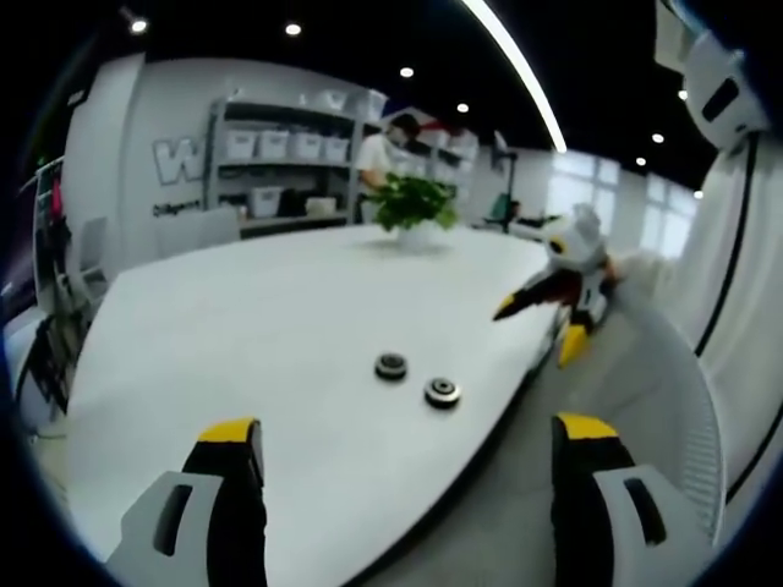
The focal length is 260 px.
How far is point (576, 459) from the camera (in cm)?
6.0
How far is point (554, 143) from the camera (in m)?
3.92
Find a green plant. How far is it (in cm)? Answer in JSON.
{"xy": [409, 201], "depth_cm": 92.0}
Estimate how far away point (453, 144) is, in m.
3.85
